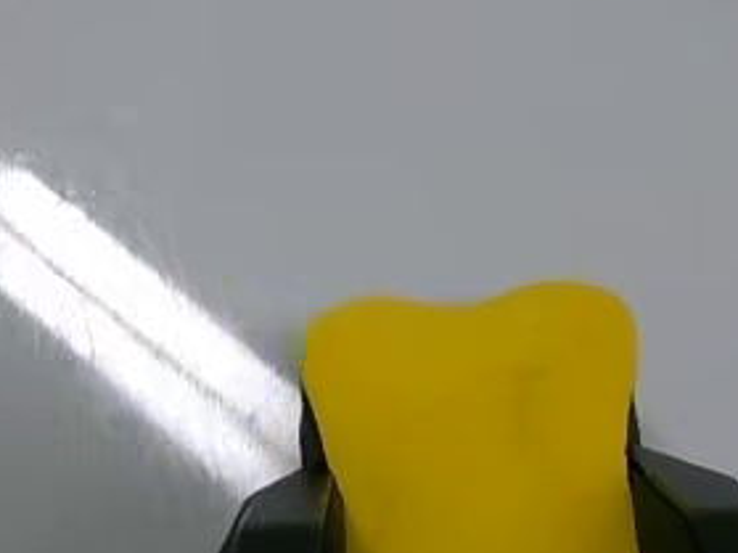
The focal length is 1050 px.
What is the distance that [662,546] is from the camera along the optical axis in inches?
3.30

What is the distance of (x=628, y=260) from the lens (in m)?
0.123

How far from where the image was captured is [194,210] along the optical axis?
126 millimetres

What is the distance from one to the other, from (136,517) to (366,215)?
0.044 meters

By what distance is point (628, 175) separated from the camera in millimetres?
128

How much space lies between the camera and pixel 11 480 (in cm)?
11.1

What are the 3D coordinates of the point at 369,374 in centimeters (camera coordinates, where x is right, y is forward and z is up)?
(0.0, 10.2, -1.0)

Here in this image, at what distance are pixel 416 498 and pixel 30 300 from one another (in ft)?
0.178

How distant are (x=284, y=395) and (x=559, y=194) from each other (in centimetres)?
4.1

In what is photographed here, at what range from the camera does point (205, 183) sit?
0.418 feet

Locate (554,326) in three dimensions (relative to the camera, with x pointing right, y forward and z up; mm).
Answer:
(19, 105, -5)

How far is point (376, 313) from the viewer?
106mm

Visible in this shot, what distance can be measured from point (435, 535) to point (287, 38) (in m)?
0.072

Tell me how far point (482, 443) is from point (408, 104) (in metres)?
0.052

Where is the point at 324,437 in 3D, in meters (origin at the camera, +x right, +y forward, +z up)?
(-0.004, 0.097, -0.015)

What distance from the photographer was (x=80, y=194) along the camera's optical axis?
0.127 metres

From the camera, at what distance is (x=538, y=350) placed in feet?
0.338

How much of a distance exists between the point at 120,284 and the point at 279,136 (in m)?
0.027
